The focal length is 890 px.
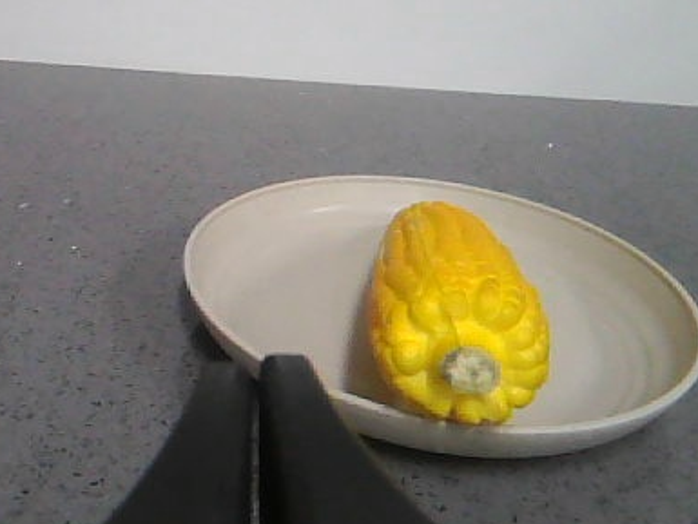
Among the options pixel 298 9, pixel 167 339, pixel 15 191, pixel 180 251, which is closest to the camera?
pixel 167 339

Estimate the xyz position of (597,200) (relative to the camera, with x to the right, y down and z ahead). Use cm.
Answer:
(13.8, -3.5, 52.2)

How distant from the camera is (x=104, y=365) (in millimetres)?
318

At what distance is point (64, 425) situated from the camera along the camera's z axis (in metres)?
0.286

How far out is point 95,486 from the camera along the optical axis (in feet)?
0.866

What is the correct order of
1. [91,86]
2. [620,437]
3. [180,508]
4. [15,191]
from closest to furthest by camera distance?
[180,508] < [620,437] < [15,191] < [91,86]

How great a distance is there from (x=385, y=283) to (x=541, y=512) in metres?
0.091

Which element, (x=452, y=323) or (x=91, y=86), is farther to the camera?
(x=91, y=86)

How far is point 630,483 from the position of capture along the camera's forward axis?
0.299 metres

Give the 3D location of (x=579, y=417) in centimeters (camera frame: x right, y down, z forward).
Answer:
(7.5, 5.1, 31.4)

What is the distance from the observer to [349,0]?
26.21 inches

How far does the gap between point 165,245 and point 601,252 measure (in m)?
0.195

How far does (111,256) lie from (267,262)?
7.3 centimetres

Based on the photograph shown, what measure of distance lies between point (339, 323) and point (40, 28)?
0.430 meters

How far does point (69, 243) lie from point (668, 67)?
0.505 m

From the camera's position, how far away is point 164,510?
7.9 cm

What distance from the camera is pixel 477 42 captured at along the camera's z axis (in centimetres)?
68.9

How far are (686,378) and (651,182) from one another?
0.876 feet

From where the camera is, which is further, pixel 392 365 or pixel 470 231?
pixel 470 231

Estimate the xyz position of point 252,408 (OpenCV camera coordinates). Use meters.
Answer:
(-0.011, 0.017, 0.104)

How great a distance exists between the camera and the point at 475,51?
27.26 inches

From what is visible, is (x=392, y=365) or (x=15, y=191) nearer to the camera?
(x=392, y=365)

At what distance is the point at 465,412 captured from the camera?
281 millimetres
